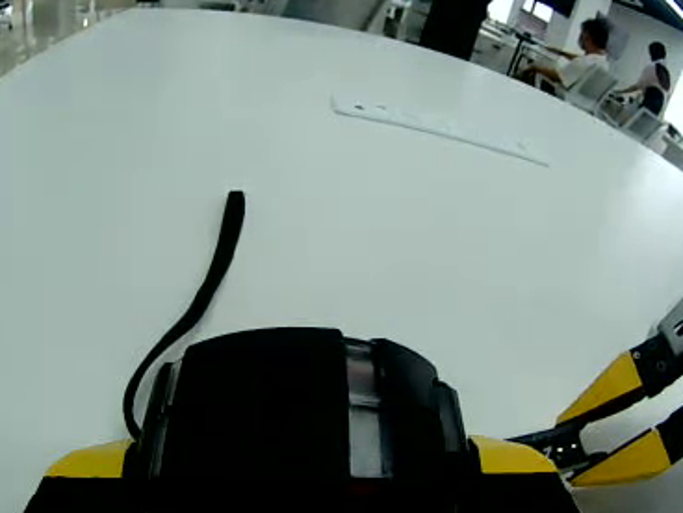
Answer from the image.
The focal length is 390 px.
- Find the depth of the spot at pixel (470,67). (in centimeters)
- Looks like 86.2 cm.
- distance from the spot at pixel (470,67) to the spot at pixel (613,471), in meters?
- Close to 0.948 m.
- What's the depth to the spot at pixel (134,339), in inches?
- The depth is 6.3 in.
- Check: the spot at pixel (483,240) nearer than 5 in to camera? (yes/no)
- no
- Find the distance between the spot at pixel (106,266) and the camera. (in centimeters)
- That's 18.4 cm.
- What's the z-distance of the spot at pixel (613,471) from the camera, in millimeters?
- That's 124 mm.
